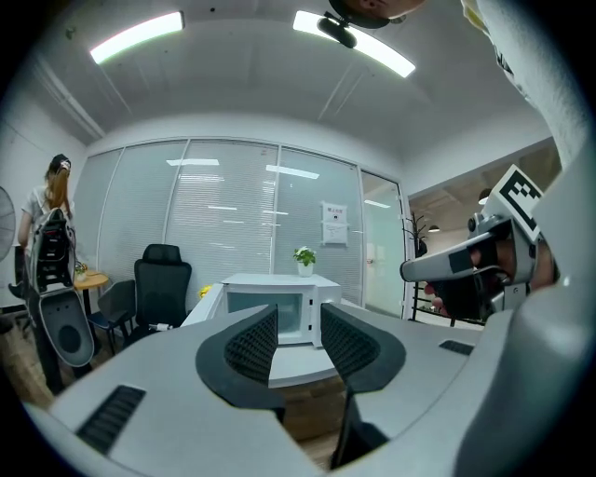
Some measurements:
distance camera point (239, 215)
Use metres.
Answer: Approximately 1.383m.
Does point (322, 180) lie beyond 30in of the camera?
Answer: Yes.
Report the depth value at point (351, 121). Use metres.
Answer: Approximately 1.989m.
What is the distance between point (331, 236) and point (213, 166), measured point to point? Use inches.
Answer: Approximately 62.2in.
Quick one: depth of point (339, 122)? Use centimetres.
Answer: Approximately 191.5cm.
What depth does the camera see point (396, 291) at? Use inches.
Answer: Approximately 81.1in.
